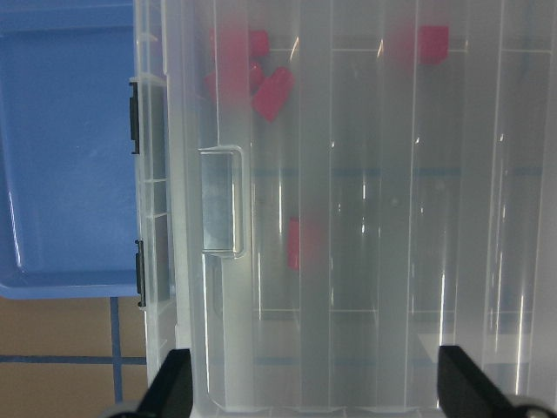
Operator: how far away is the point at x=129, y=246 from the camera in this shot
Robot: 48.0 cm
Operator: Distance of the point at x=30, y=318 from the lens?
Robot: 49.6 cm
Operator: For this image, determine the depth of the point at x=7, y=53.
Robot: 45.5 cm
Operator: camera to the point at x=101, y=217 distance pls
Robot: 47.7 cm
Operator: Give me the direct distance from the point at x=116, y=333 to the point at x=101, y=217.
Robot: 14.6 cm
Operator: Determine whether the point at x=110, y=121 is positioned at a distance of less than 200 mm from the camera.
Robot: no
